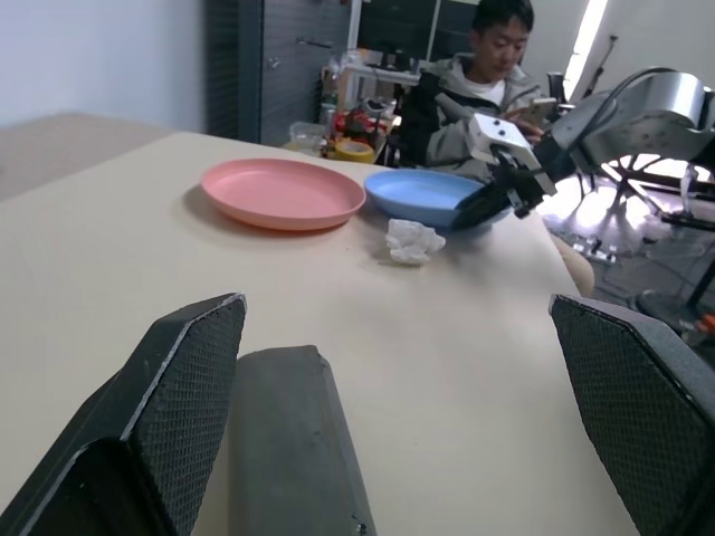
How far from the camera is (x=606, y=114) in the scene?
1.395 ft

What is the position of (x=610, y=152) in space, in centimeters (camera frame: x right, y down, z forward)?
(25.1, -11.7, 43.3)

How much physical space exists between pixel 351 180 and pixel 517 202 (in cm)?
22.5

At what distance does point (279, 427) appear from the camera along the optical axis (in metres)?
0.218

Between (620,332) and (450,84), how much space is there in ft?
4.504

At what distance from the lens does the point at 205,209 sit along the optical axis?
0.499 metres

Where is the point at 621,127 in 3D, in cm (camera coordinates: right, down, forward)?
(24.7, -13.3, 40.7)

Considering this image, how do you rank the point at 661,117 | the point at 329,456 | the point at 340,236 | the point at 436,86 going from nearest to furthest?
the point at 329,456
the point at 661,117
the point at 340,236
the point at 436,86

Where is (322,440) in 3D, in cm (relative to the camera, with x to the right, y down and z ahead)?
(-1.7, 8.4, 21.5)

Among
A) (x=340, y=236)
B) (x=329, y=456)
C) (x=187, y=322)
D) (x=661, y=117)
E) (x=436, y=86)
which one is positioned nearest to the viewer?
(x=187, y=322)

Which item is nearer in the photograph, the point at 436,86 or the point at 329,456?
the point at 329,456

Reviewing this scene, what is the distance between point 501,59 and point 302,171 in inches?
34.46

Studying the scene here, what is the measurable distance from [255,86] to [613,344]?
111.1 cm

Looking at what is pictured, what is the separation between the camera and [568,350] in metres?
0.097

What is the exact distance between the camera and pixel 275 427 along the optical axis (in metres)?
0.218

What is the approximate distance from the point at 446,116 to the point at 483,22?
256 millimetres

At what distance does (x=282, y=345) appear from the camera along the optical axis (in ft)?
1.032

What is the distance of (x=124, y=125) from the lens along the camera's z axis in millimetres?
750

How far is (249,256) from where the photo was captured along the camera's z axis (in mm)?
422

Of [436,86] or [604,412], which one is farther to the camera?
[436,86]

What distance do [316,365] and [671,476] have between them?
208mm

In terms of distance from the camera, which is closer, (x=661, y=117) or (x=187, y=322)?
(x=187, y=322)

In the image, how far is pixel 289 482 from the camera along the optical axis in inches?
7.61
